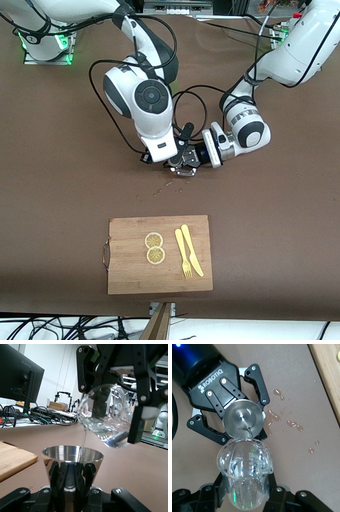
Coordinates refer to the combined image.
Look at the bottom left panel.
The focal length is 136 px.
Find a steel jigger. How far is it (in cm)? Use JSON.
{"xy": [71, 464], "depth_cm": 8.6}
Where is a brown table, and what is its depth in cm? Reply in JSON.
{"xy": [156, 473], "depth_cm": 52.9}
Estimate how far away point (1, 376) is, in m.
0.82
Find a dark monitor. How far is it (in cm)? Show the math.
Position in the image: (9, 377)
Opposite edges: (9, 399), (18, 351)
Size in pixels = sqrt((18 - 9)^2 + (399 - 351)^2) = 49 px
Actual size: about 31.8 cm
Distance from the camera = focal length * actual size / size in pixels = 136 * 31.8 / 49 = 88.3 cm
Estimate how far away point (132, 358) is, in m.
0.15
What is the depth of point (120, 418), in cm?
16.1
